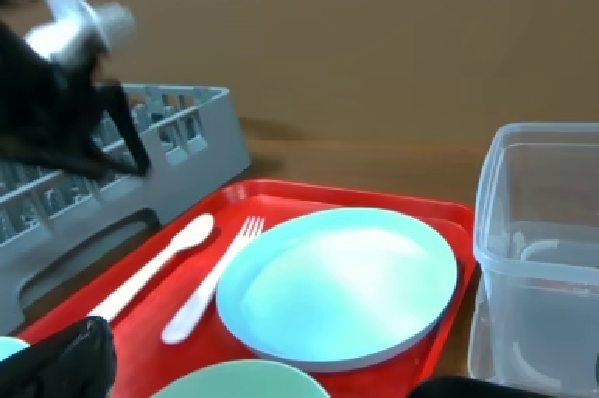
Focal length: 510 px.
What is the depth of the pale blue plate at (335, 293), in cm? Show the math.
Actual span ≈ 17.9 cm
Opposite edges: (218, 289), (453, 289)
Span in the image = 453 - 218 = 235 px
Depth = focal length · actual span / span in the image = 510 · 17.9 / 235 = 38.8 cm
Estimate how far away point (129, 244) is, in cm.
49.3
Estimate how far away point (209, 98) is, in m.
0.62
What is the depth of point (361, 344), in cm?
33.8
